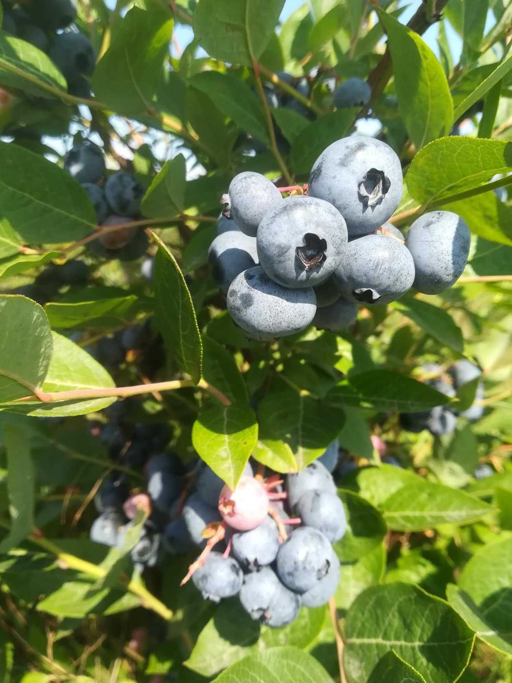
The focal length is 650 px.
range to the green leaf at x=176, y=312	14.8 centimetres
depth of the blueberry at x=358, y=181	12.0 centimetres
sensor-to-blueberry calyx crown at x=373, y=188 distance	12.2 centimetres
